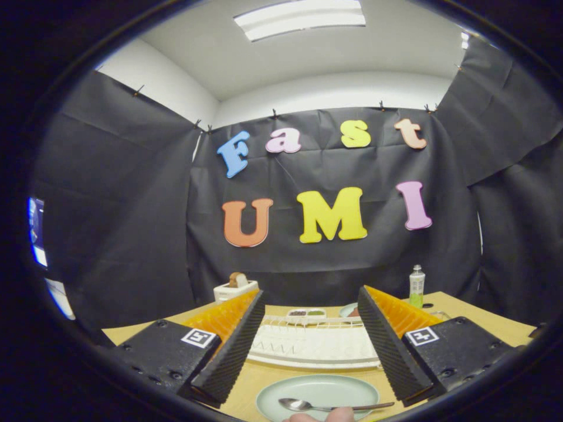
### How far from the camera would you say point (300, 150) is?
1077 millimeters

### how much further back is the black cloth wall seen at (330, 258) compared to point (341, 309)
264 millimeters

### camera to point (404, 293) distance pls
726 millimeters

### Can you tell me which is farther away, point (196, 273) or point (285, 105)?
point (285, 105)

